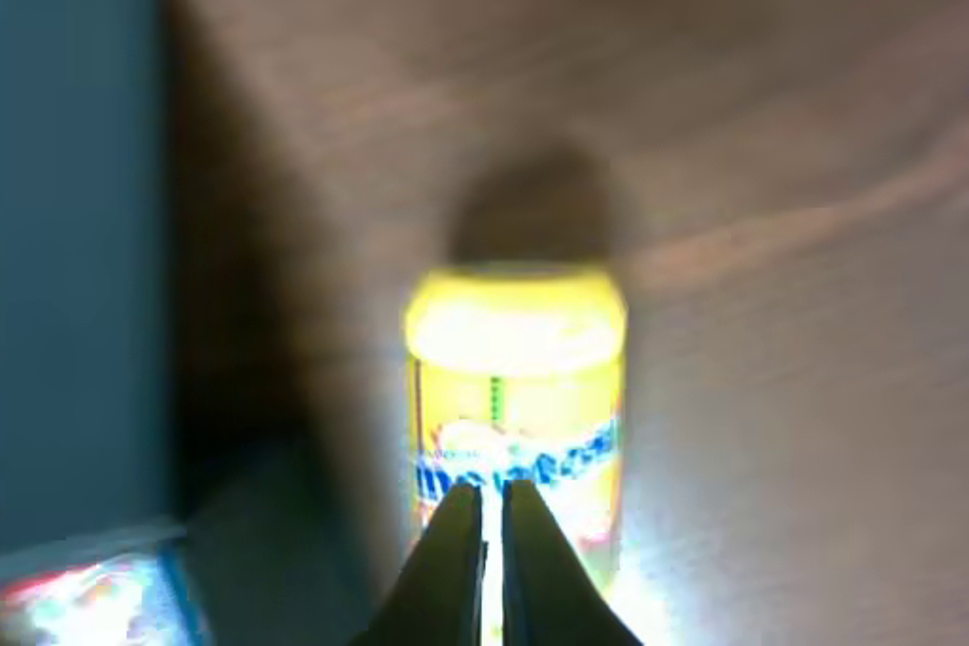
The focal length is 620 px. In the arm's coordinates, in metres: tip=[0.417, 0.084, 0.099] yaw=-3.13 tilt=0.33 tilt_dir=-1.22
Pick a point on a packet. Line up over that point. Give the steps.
Packet: at (514, 374)
Where the gripper would land: (509, 420)
Offset right in the picture ~ 0.001 m
Offset up in the picture ~ 0.012 m
Picture right, in the arm's axes = (cos(yaw), sin(yaw)) = (cos(-3.13), sin(-3.13)) = (-1.000, -0.012)
Picture up, in the arm's axes = (-sin(yaw), cos(yaw)) = (0.012, -1.000)
Move = offset right * picture right + offset up * picture up = 0.001 * (-1.000, -0.012) + 0.012 * (0.012, -1.000) = (-0.001, -0.012) m
Goal = tip + move = (0.417, 0.084) + (-0.001, -0.012) = (0.416, 0.072) m
Length of the move = sqrt((-0.001)**2 + (-0.012)**2) = 0.012 m
Lined up before moving (within 0.02 m)? 0.012 < 0.02, so yes
